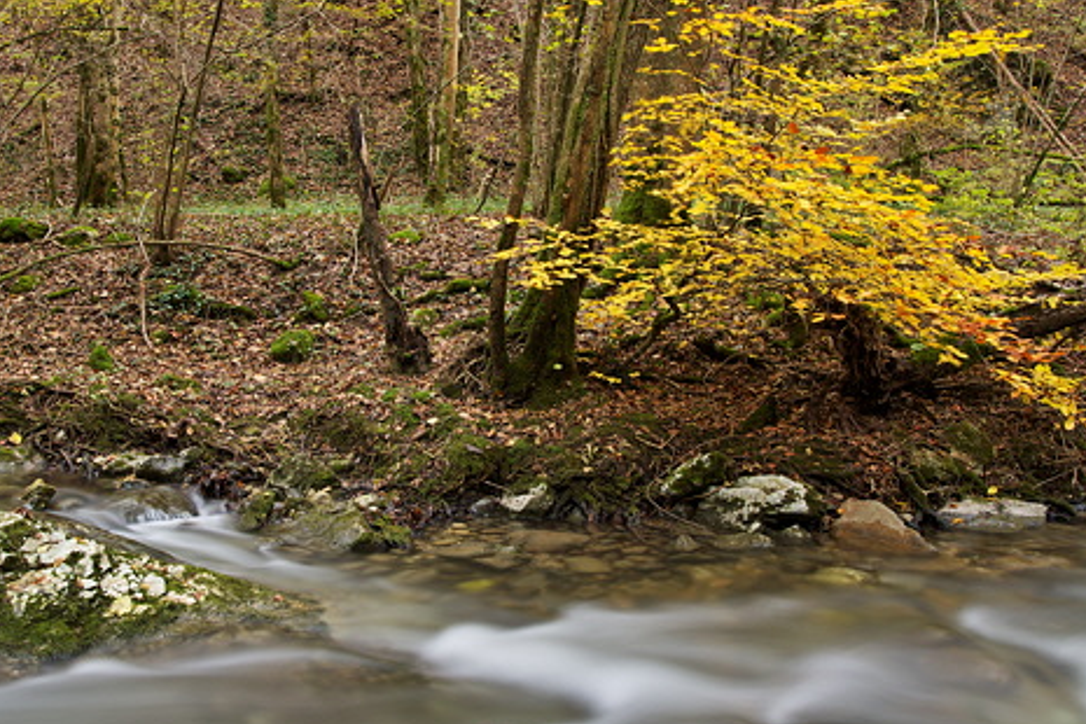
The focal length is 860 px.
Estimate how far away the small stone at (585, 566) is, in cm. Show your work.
Edges: (565, 563), (610, 566)
Actual size ≈ 31.9 cm
Size in the image = √((610 - 565)² + (566 - 563)²) = 45 px
Depth = focal length × actual size / size in the image = 860 × 31.9 / 45 = 609.6 cm
